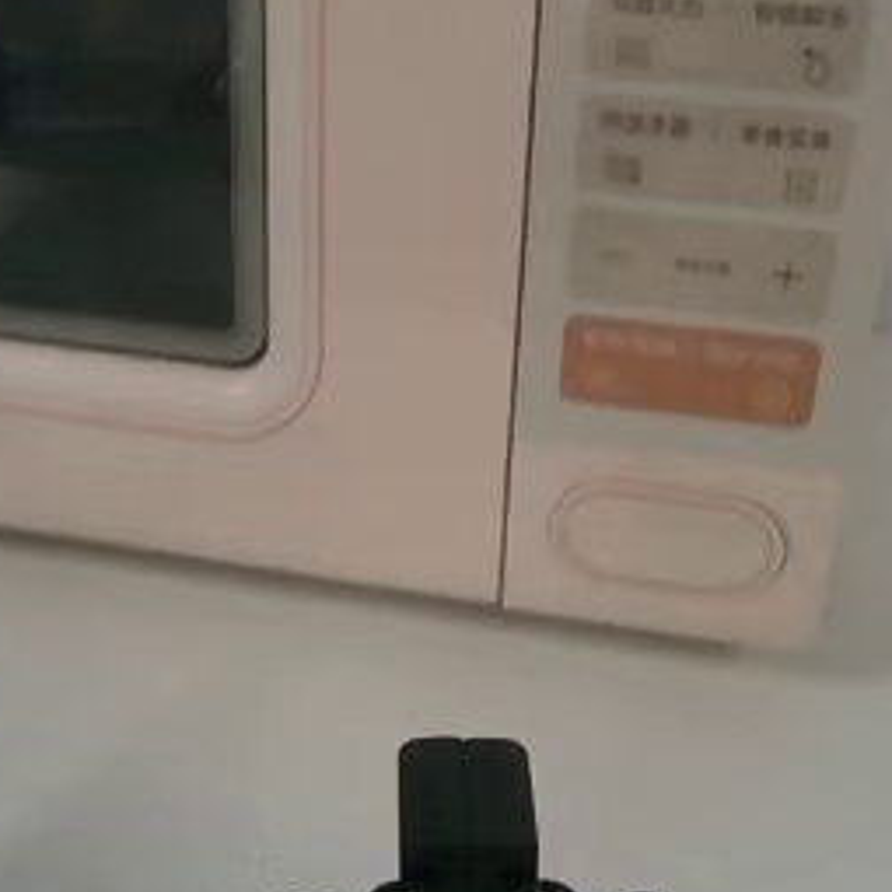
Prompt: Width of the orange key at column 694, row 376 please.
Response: 21 millimeters

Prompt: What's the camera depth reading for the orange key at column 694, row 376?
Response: 320 millimeters

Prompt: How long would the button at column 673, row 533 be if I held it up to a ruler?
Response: 56 millimeters

